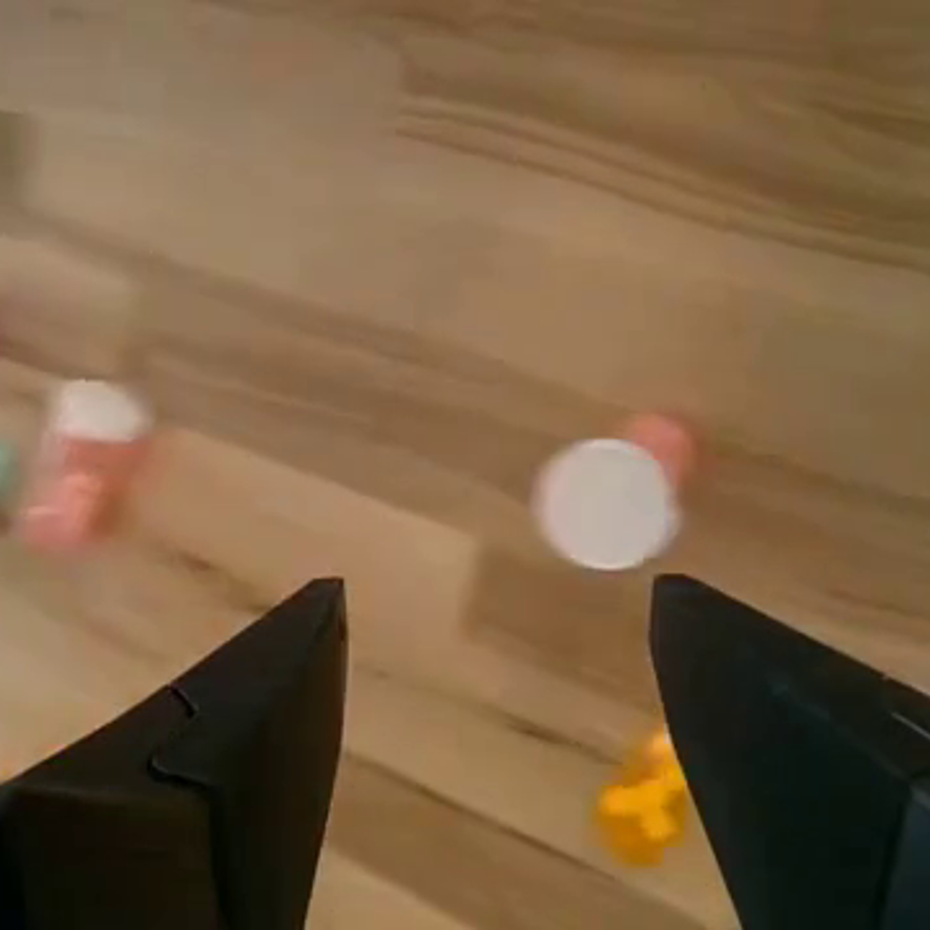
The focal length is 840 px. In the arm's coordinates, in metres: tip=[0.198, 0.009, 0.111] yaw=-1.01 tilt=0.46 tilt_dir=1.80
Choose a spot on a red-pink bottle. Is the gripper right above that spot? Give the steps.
Red-pink bottle: at (603, 499)
Where the gripper would land: (630, 489)
Gap right in the picture ≈ -0.005 m
Gap up in the picture ≈ -0.003 m
Picture right, in the arm's axes = (cos(yaw), sin(yaw)) = (cos(-1.01), sin(-1.01)) = (0.532, -0.847)
Picture up, in the arm's axes = (-sin(yaw), cos(yaw)) = (0.847, 0.532)
Move = gap right * picture right + gap up * picture up = -0.005 * (0.532, -0.847) + (-0.003) * (0.847, 0.532) = (-0.005, 0.003) m
Goal = tip + move = (0.198, 0.009) + (-0.005, 0.003) = (0.193, 0.012) m
Length of the move = sqrt((-0.005)^2 + 0.003^2) = 0.006 m
Lined up (within 0.02 m)? 0.006 < 0.02, so yes
